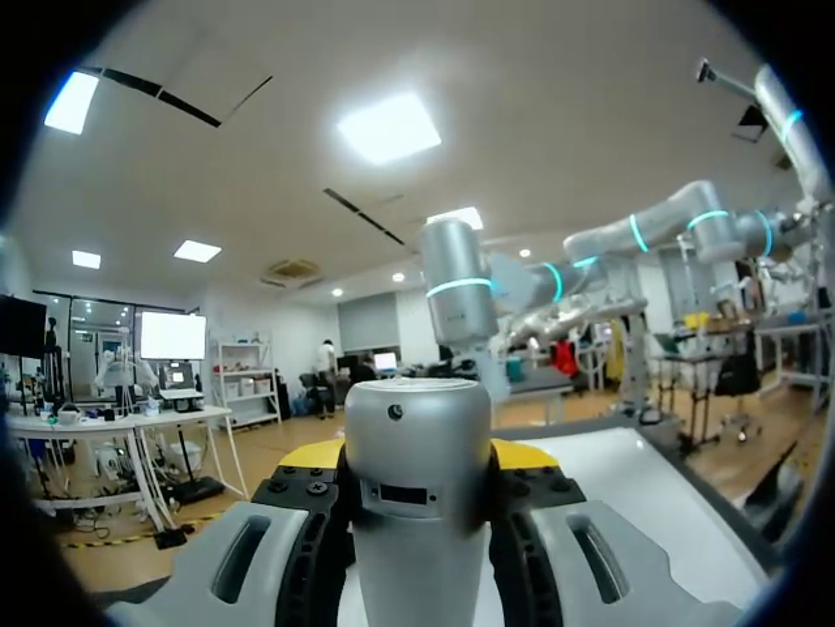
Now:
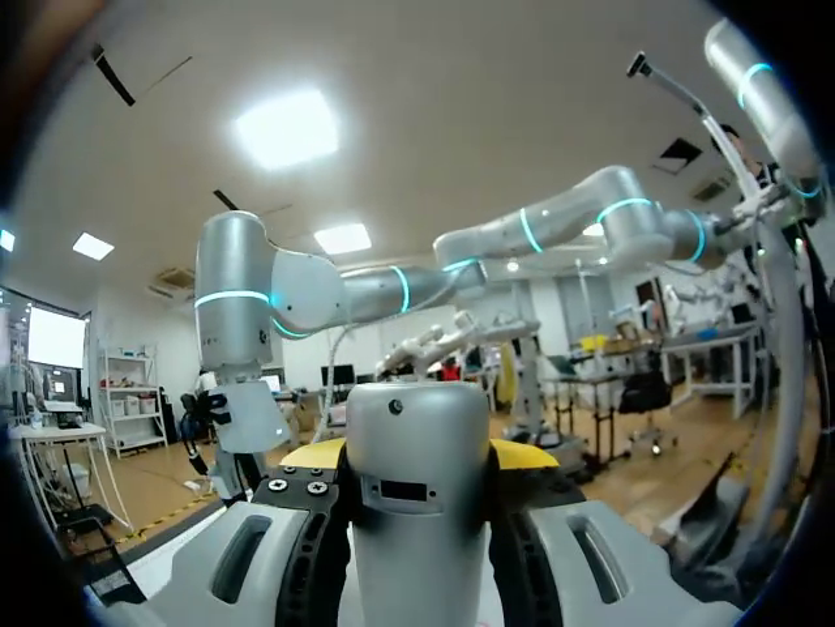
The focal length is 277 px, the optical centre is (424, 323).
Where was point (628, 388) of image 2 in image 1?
[723, 370]
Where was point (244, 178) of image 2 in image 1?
[353, 175]
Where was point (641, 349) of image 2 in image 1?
[739, 329]
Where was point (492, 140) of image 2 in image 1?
[584, 120]
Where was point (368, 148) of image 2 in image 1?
[470, 138]
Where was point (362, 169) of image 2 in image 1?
[467, 157]
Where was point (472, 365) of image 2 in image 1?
[584, 340]
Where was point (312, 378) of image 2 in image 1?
[428, 354]
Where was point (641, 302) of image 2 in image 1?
[740, 278]
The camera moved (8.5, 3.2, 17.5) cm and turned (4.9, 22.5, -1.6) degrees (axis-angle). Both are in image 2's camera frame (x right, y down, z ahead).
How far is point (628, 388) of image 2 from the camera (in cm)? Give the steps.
In image 1: (723, 370)
Lens distortion: too large to triangulate
Depth by eye ~ 177.9 cm
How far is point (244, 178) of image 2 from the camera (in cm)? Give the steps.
In image 1: (353, 175)
Lens distortion: too large to triangulate
Depth by eye ~ 172.9 cm
